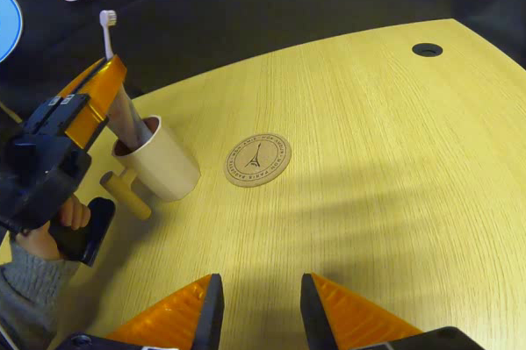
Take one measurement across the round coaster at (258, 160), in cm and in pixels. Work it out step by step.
Actual size ~ 9.3 cm
Edge pixels: (228, 177), (287, 142)
Apparent size = sqrt((287 - 228)**2 + (177 - 142)**2) = 69 px
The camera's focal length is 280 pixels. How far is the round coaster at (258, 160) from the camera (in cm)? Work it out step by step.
Distance = focal length * actual size / apparent size = 280 * 9.3 / 69 = 37.7 cm
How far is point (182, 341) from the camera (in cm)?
8.5
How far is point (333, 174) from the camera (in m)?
0.302
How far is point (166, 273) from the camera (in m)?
0.290
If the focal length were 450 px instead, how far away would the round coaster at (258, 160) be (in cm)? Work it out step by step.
Distance = focal length * actual size / apparent size = 450 * 9.3 / 69 = 60.7 cm
